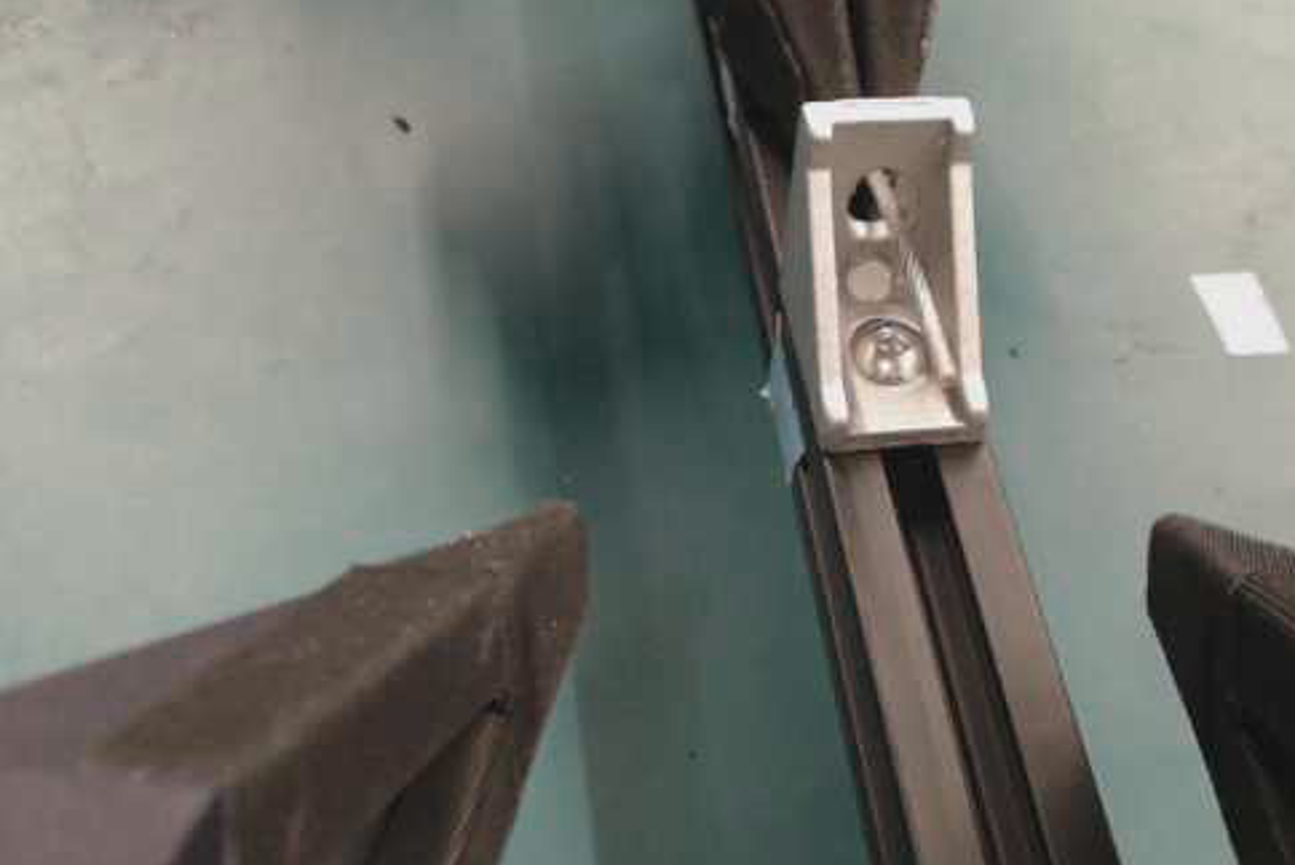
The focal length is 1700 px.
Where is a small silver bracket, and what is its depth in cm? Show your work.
Pixel: (884, 311)
Opposite edges: (872, 99), (889, 444)
Size in pixels = √((889 - 872)² + (444 - 99)²) = 345 px
Physical size ≈ 3.7 cm
Distance = focal length · physical size / size in pixels = 1700 · 3.7 / 345 = 18.2 cm
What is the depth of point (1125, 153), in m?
0.290
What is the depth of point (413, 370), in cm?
24.1
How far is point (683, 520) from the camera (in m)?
0.228
